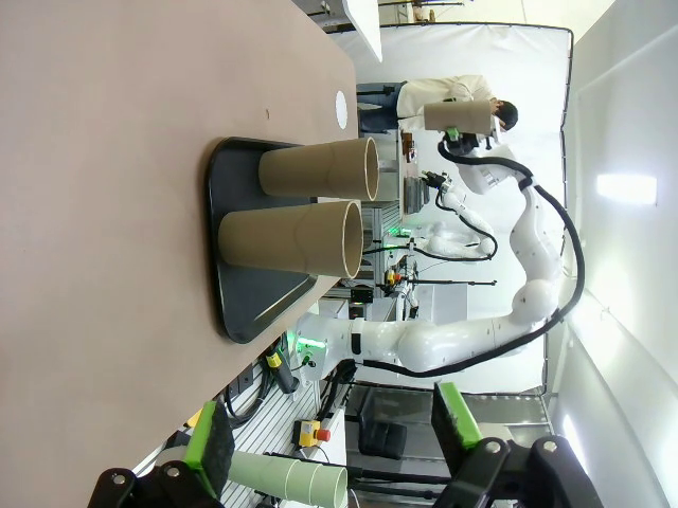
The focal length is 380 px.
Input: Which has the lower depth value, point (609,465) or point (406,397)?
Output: Closer: point (609,465)
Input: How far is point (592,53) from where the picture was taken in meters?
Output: Depth: 2.7 m.
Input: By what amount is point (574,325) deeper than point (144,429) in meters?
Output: About 2.9 m.
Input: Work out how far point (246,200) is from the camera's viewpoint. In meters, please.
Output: Around 0.5 m.
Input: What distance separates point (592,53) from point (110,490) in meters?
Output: It comes to 4.2 m.
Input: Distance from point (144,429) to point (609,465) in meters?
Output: approx 3.3 m
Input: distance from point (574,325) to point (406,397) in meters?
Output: 1.8 m
